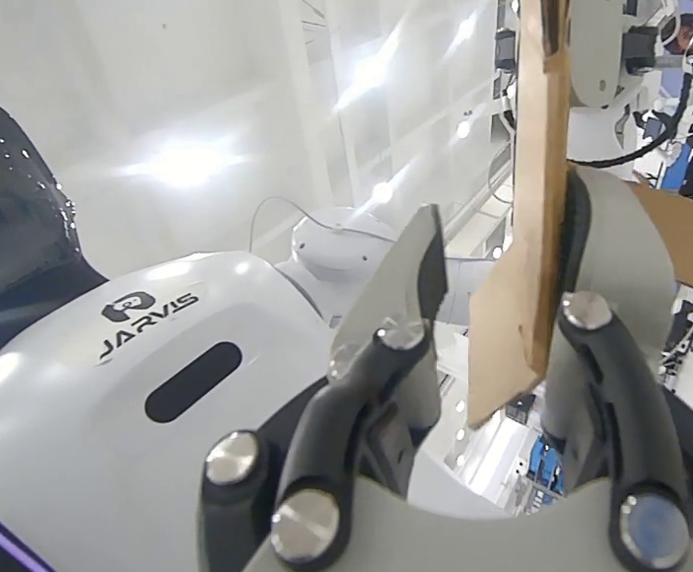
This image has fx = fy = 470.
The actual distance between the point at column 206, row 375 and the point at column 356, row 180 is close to 5.136 m.
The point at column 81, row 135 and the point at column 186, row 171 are 0.795 m apart.
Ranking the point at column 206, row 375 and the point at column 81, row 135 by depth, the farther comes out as the point at column 81, row 135.
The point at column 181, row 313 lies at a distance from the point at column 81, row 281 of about 0.210 m.
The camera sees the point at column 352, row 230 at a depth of 0.571 m.
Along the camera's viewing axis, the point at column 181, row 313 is 0.398 m out.
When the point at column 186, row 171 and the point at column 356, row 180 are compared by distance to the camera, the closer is the point at column 186, row 171.
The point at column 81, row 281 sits 0.549 m from the camera.
